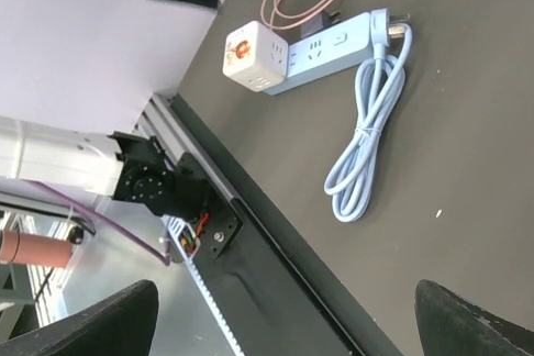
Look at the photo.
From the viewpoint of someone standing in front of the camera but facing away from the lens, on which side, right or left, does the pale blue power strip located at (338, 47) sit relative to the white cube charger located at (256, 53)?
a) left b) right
b

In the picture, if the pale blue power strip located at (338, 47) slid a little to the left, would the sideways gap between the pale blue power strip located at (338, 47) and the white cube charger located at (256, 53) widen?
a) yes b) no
b

